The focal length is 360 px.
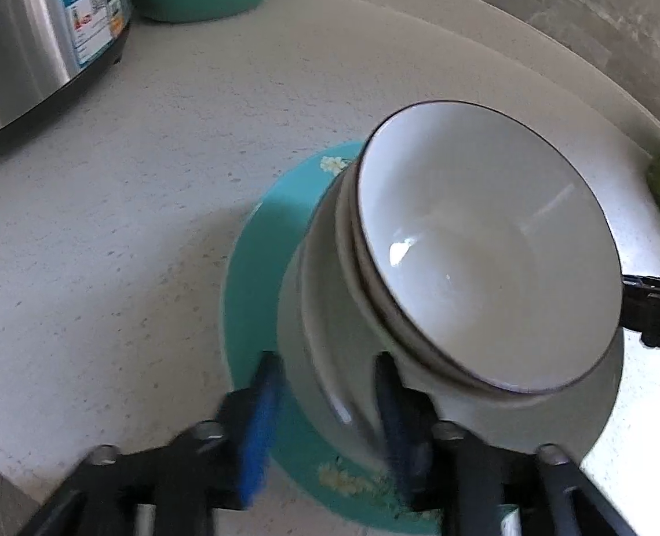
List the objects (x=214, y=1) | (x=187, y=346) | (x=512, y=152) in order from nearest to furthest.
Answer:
(x=512, y=152) < (x=187, y=346) < (x=214, y=1)

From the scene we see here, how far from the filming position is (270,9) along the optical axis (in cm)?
35.6

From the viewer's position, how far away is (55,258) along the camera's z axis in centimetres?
19.7

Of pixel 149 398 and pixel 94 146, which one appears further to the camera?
pixel 94 146

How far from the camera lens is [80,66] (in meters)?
0.219

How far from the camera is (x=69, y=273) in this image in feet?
0.640

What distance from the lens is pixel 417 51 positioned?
36.0 centimetres

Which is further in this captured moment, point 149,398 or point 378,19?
point 378,19

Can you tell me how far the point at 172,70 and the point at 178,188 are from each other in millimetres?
154

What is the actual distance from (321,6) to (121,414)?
1.581 ft

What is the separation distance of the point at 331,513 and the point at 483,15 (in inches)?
23.63

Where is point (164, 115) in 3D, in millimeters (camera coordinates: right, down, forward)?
(-142, -132, 264)

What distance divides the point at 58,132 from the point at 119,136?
0.075 m

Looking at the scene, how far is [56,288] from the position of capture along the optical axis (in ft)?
0.617

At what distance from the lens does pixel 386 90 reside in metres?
0.314

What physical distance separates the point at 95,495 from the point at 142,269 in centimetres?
17.7

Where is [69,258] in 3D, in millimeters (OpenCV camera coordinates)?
(-180, -8, 199)

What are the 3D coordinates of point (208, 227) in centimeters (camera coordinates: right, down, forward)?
(-8.0, -2.7, 22.6)

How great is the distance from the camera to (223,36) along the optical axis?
1.052 feet

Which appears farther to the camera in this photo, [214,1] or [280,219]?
[214,1]

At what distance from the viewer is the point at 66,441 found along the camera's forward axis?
150 mm

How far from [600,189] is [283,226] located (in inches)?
14.73

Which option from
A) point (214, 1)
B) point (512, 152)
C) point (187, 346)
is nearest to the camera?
point (512, 152)
